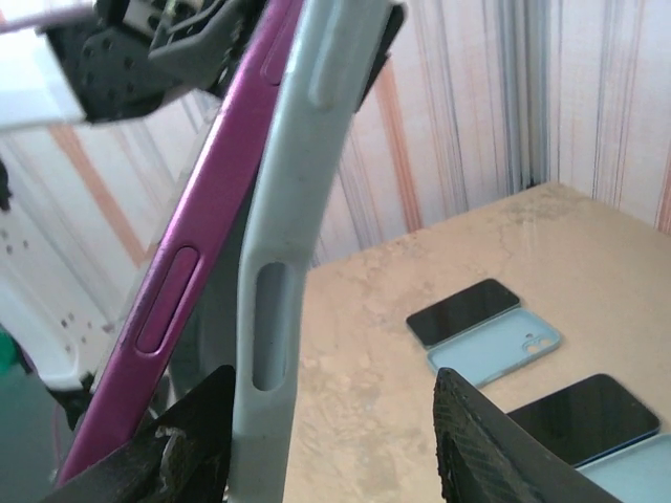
The 3D distance between the spot at pixel column 430, row 298 and the spot at pixel column 207, row 435 comes to 22 inches.
Of the spot at pixel column 396, row 188 and the spot at pixel column 430, row 298, the more remote from the camera is the spot at pixel column 396, row 188.
The estimated depth of the spot at pixel column 207, row 435 from the camera is 3 inches.
The depth of the spot at pixel column 89, row 348 is 18 inches.
As for the spot at pixel column 106, row 117 and the spot at pixel column 295, row 284, the farther away is the spot at pixel column 106, row 117.
The spot at pixel column 89, row 348 and the spot at pixel column 396, row 188 sit about 23 inches from each other.
From the spot at pixel column 126, row 220 to the spot at pixel column 106, row 117 it is 21 inches.
The estimated depth of the spot at pixel column 126, row 220 from the camera is 29 inches.
